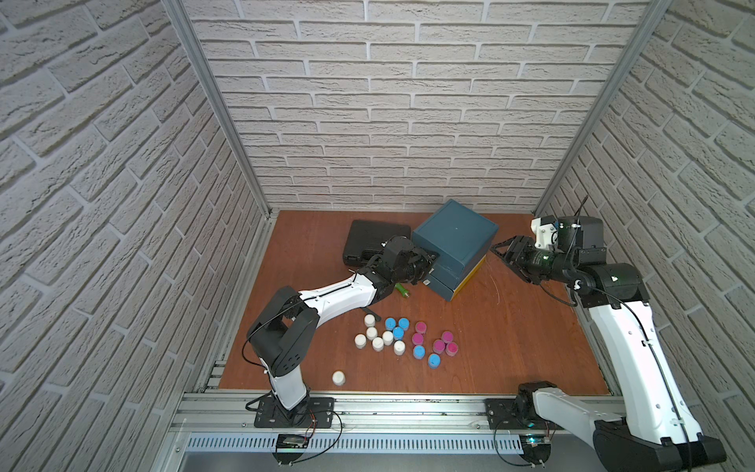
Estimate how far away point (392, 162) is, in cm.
108.1
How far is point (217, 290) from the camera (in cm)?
92.5
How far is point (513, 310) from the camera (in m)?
0.946
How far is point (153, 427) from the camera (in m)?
0.683
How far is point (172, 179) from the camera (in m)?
0.716
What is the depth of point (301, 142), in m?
1.023
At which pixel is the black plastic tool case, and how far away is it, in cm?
(358, 235), 108.8 cm
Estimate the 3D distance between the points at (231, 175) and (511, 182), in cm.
106.5
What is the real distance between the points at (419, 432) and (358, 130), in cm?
92.7
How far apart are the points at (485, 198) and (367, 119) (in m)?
0.598
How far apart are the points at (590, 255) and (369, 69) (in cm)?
74.2
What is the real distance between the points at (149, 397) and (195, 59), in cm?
87.3
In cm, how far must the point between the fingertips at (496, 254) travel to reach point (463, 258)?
12.4
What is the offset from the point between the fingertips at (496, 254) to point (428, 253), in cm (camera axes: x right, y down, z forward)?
-14.7, 0.4, 13.2
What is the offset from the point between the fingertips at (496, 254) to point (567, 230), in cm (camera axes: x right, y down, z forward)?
5.4, -5.3, -18.6
